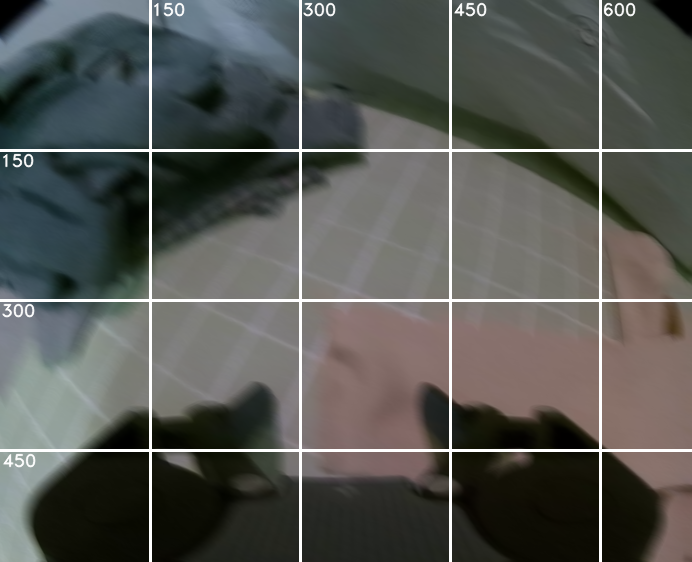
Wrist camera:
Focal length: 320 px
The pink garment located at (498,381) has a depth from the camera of 16.3 centimetres.
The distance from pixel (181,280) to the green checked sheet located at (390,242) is 13.8 centimetres.
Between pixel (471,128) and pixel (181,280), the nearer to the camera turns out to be pixel (181,280).
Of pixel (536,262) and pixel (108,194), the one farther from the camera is pixel (536,262).
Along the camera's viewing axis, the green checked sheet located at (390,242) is 20.7 centimetres out.
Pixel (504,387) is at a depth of 16.1 centimetres.
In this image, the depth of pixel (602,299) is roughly 19.2 centimetres.
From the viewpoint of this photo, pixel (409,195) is 23.1 centimetres away.
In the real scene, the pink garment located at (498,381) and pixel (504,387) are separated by 0.5 centimetres, point to point.
